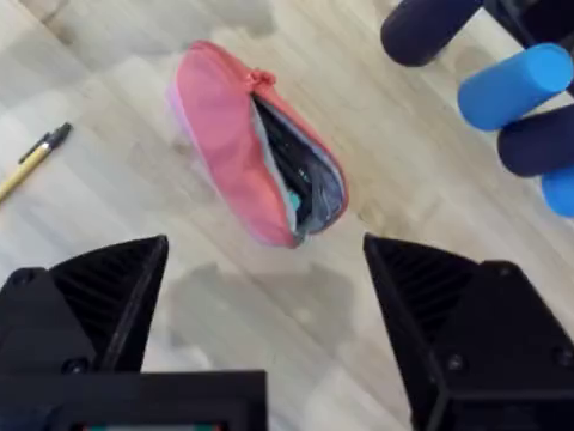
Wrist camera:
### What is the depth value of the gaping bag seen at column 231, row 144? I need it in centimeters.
The camera is 42.0 cm from the gaping bag seen at column 231, row 144.

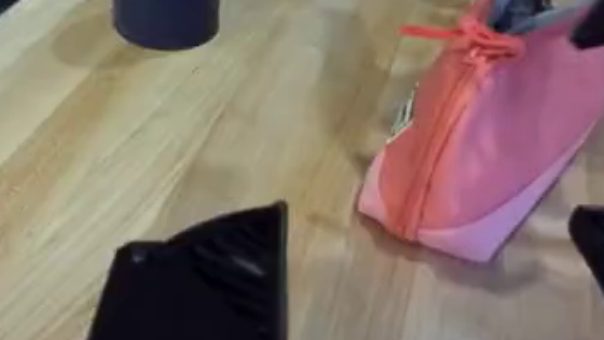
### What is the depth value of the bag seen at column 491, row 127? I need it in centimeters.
The camera is 29.8 cm from the bag seen at column 491, row 127.

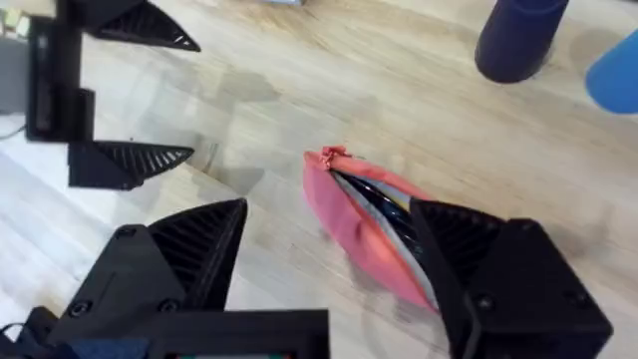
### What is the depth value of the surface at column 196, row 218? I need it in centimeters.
The camera is 15.8 cm from the surface at column 196, row 218.

